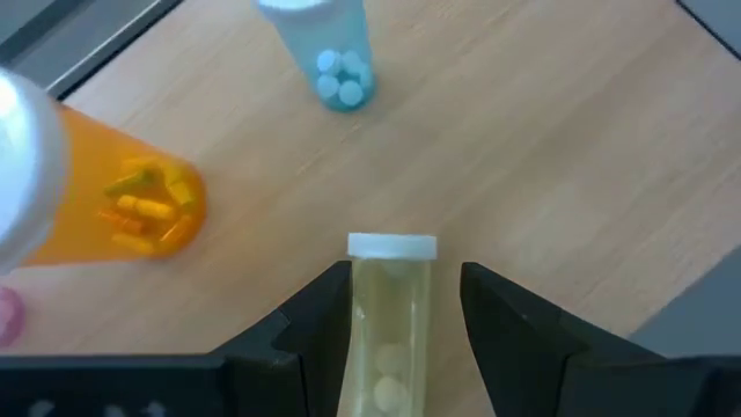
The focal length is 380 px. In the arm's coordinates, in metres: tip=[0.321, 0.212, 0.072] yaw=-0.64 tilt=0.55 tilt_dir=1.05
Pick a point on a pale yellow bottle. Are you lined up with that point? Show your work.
Pale yellow bottle: at (387, 330)
Where the gripper would land: (408, 278)
Offset right in the image ~ -0.007 m
Offset up in the image ~ -0.018 m
Image right, in the arm's axes = (cos(yaw), sin(yaw)) = (cos(-0.64), sin(-0.64)) = (0.802, -0.597)
Image up, in the arm's axes = (-sin(yaw), cos(yaw)) = (0.597, 0.802)
Move = offset right * image right + offset up * image up = -0.007 * (0.802, -0.597) + (-0.018) * (0.597, 0.802) = (-0.016, -0.010) m
Target = tip + move = (0.321, 0.212) + (-0.016, -0.010) = (0.305, 0.202) m
Distance to move = sqrt((-0.016)**2 + (-0.010)**2) = 0.019 m
Lined up (within 0.02 m)? 0.019 < 0.02, so yes
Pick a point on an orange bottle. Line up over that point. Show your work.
Orange bottle: at (110, 209)
Where the gripper would land: (408, 278)
Offset right in the image ~ -0.079 m
Offset up in the image ~ 0.017 m
Image right, in the arm's axes = (cos(yaw), sin(yaw)) = (cos(-0.64), sin(-0.64)) = (0.802, -0.597)
Image up, in the arm's axes = (-sin(yaw), cos(yaw)) = (0.597, 0.802)
Move = offset right * image right + offset up * image up = -0.079 * (0.802, -0.597) + 0.017 * (0.597, 0.802) = (-0.053, 0.061) m
Target = tip + move = (0.321, 0.212) + (-0.053, 0.061) = (0.268, 0.273) m
Distance to move = sqrt((-0.053)**2 + 0.061**2) = 0.081 m
Lined up to begin with (within 0.02 m)? 0.081 >= 0.02, so no
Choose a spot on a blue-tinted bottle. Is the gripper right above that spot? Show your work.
Blue-tinted bottle: at (330, 52)
Where the gripper would land: (408, 278)
Offset right in the image ~ -0.020 m
Offset up in the image ~ 0.060 m
Image right, in the arm's axes = (cos(yaw), sin(yaw)) = (cos(-0.64), sin(-0.64)) = (0.802, -0.597)
Image up, in the arm's axes = (-sin(yaw), cos(yaw)) = (0.597, 0.802)
Move = offset right * image right + offset up * image up = -0.020 * (0.802, -0.597) + 0.060 * (0.597, 0.802) = (0.020, 0.060) m
Target = tip + move = (0.321, 0.212) + (0.020, 0.060) = (0.341, 0.272) m
Distance to move = sqrt(0.020**2 + 0.060**2) = 0.063 m
Lined up (within 0.02 m)? 0.063 >= 0.02, so no
